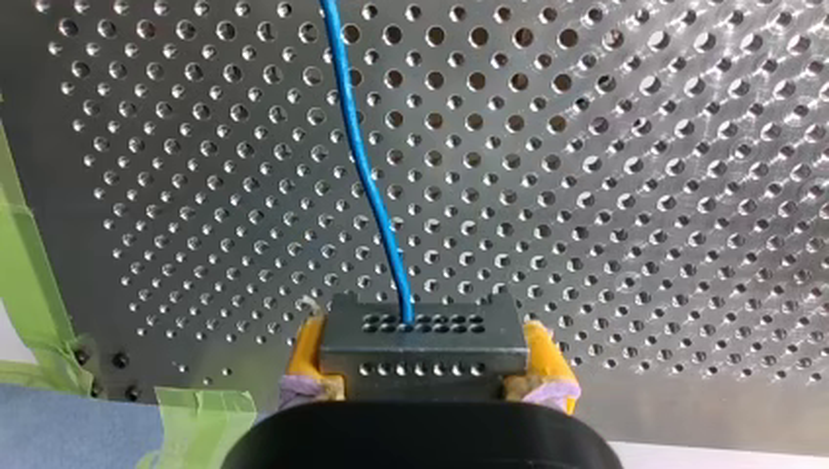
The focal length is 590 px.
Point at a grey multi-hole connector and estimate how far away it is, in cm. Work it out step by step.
Location: (440, 358)
Opposite edges: (321, 348), (526, 346)
Span in the image = √((526 - 321)² + (348 - 346)²) = 205 px
Actual span ≈ 4.0 cm
Distance from the camera = focal length × actual span / span in the image = 590 × 4.0 / 205 = 11.5 cm
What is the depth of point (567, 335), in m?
0.348
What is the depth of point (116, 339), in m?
0.391
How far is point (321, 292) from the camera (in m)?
0.355
